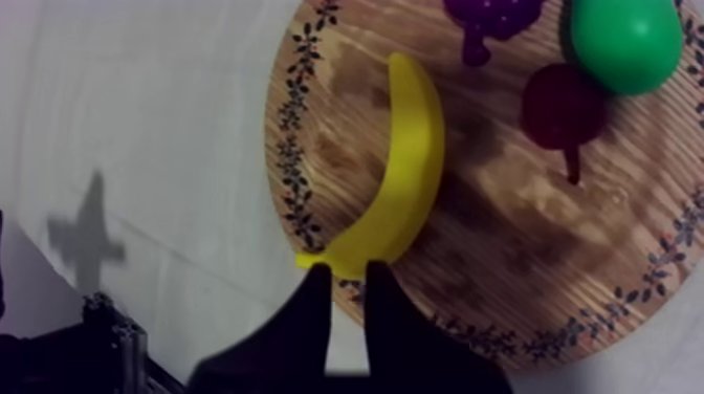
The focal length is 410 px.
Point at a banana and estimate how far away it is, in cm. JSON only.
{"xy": [409, 178], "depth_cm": 21.9}
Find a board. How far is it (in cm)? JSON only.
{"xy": [504, 252], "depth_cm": 23.5}
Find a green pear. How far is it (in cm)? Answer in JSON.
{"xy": [627, 38], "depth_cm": 15.1}
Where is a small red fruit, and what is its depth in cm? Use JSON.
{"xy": [566, 104], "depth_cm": 17.7}
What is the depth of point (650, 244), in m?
0.195
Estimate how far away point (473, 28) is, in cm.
20.1
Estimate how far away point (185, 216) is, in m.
0.331
